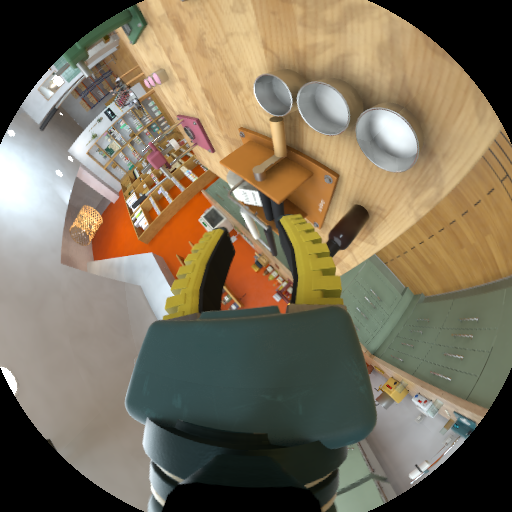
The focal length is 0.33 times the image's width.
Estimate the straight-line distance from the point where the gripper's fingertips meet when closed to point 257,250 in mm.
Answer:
2111

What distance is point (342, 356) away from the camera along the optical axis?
1.33 inches

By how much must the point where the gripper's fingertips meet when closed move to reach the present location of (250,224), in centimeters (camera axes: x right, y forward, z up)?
(-1.0, 18.5, 4.7)

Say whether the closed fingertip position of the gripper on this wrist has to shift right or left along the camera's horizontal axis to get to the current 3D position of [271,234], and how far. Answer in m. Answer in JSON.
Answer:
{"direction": "right", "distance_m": 0.026}

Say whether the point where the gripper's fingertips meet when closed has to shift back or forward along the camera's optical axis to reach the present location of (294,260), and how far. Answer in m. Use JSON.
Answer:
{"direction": "back", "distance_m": 0.052}

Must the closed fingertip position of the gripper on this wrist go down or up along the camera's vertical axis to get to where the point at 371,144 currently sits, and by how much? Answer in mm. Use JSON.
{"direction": "up", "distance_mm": 111}

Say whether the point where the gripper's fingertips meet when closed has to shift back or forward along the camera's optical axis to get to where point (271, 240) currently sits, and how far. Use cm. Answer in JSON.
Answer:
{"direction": "forward", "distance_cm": 15.1}

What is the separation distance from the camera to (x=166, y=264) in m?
2.692

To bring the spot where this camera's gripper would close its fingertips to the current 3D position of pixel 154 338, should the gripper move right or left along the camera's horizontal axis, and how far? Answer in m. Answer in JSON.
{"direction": "left", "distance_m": 0.037}

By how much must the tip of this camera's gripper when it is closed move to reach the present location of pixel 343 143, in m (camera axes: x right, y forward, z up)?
(0.122, 0.034, 0.141)

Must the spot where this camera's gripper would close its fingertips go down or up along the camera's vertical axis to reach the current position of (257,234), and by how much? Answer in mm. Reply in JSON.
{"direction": "up", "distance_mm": 34}

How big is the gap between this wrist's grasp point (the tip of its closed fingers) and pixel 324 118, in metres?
0.188

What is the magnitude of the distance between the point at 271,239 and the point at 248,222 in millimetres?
62

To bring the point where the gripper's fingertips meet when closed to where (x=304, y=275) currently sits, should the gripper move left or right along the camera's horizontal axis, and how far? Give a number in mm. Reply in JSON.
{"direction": "right", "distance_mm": 23}

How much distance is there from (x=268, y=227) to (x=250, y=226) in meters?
0.080

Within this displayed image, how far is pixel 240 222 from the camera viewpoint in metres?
1.967

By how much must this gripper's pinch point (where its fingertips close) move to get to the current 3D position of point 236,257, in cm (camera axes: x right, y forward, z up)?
(-28.7, 233.8, -3.7)

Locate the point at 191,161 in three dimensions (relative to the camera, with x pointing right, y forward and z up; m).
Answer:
(-1.418, 3.111, 2.078)

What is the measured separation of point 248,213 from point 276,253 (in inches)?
5.02

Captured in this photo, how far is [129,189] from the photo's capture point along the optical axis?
11.066 feet
